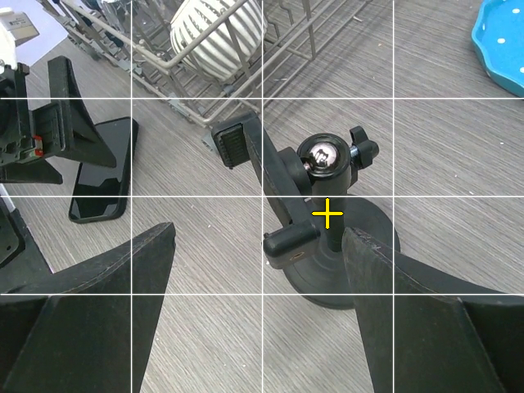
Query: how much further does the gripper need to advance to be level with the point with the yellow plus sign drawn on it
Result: The gripper's remaining advance to be level with the point with the yellow plus sign drawn on it is 41 millimetres.
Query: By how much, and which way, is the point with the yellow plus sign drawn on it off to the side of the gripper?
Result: I need to move sideways to line up with the point with the yellow plus sign drawn on it, and the move is 44 millimetres right.
